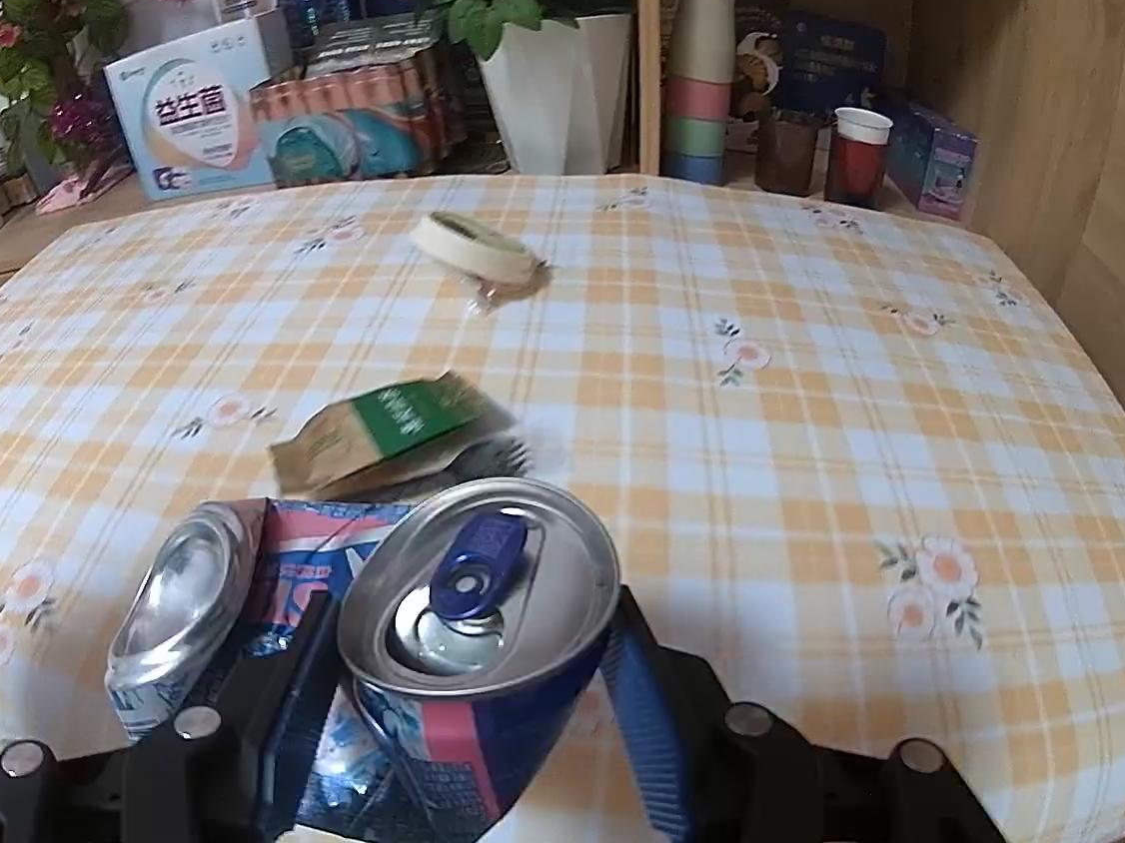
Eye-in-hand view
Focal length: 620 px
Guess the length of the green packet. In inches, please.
4.6 inches.
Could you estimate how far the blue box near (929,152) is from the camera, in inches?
19.7 inches.
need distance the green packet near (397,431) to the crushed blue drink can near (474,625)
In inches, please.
8.1 inches.
